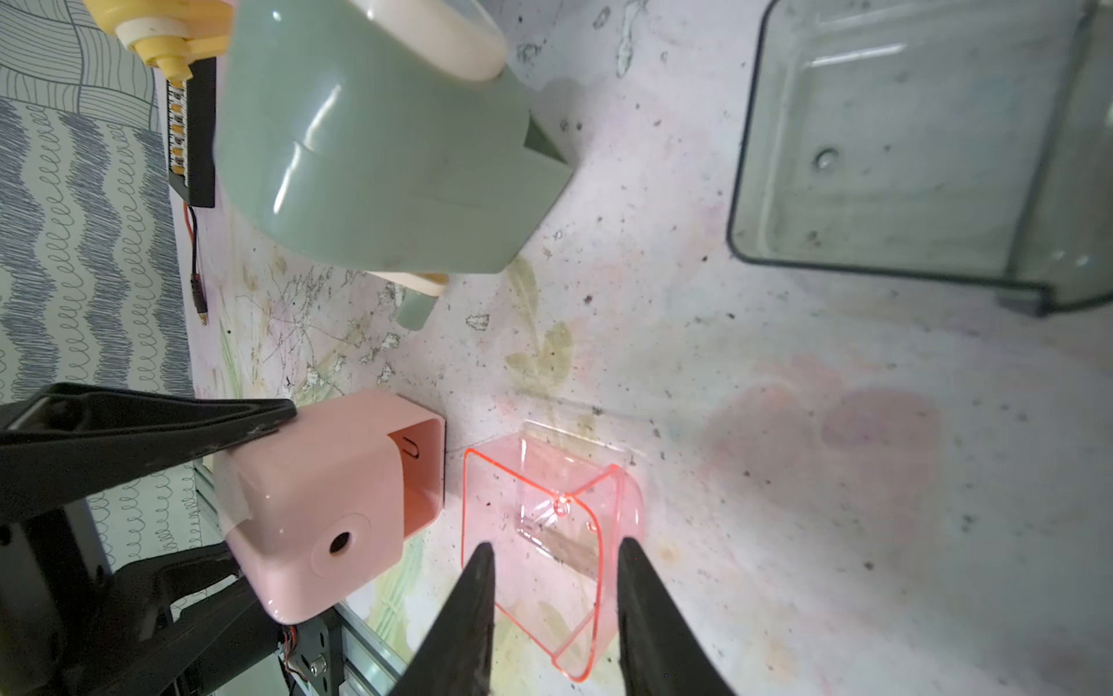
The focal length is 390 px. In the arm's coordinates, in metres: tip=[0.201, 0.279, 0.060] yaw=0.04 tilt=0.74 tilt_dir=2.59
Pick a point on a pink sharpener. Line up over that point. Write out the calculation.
Pink sharpener: pixel (334, 486)
Spot straight below the gripper: (638, 490)
Error right in the picture ≈ -0.090 m
Error up in the picture ≈ -0.002 m
Picture right, in the arm's axes = (cos(yaw), sin(yaw)) = (cos(0.04), sin(0.04)) = (0.999, 0.040)
Picture up, in the arm's axes = (-sin(yaw), cos(yaw)) = (-0.040, 0.999)
Move = error right × picture right + error up × picture up = -0.090 × (0.999, 0.040) + (-0.002) × (-0.040, 0.999) = (-0.090, -0.006) m
Goal = tip + move = (0.201, 0.279) + (-0.090, -0.006) = (0.111, 0.273) m
Distance to move = √((-0.090)² + (-0.006)²) = 0.090 m
Lined up before the move (within 0.02 m)? 0.090 ≥ 0.02, so no
